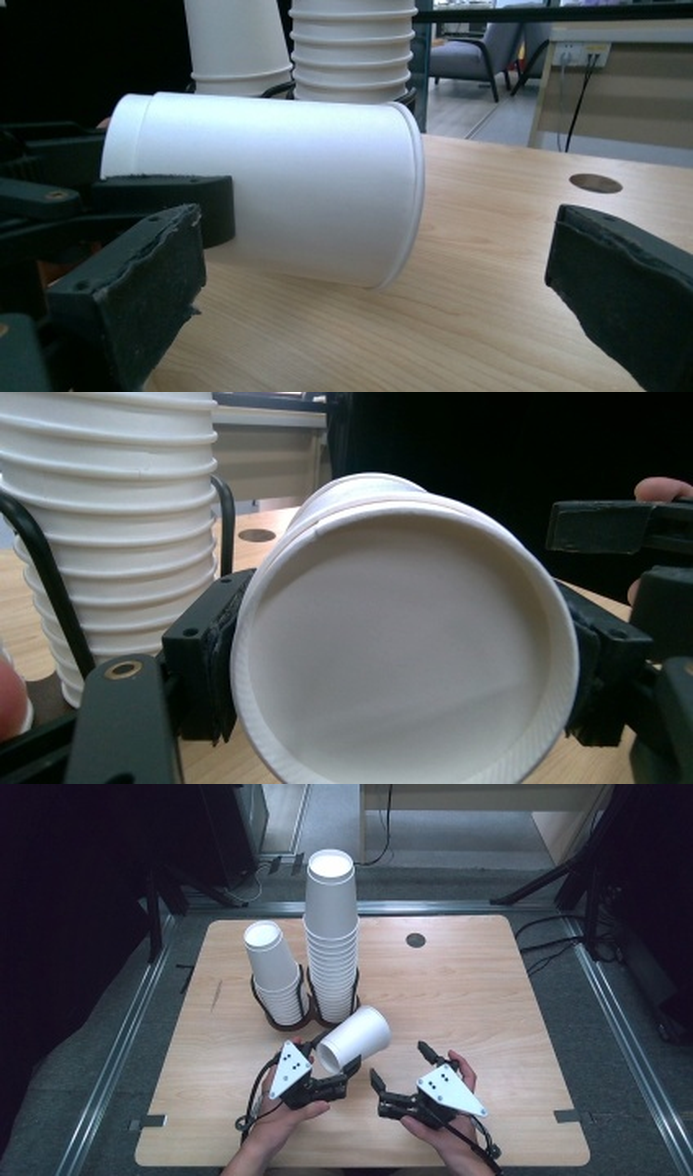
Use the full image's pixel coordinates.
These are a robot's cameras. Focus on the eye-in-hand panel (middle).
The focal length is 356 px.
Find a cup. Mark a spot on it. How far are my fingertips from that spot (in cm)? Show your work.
Where the fingertips would meet: at (376, 611), depth ≈ 11.4 cm
Cup: at (401, 637), depth ≈ 7.2 cm
Ahead = object depth - fingertip depth = 7.2 - 11.4 = -4.2 cm
Right of the fingertips ≈ 0.1 cm
Down from the fingertips ≈ 0.3 cm
Total distance = sqrt(ahead^2 + right^2 + down^2) = sqrt((-4.2)^2 + 0.1^2 + 0.3^2) = 4.2 cm
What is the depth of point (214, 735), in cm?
7.5
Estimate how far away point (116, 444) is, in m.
0.130
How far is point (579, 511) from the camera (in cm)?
16.8
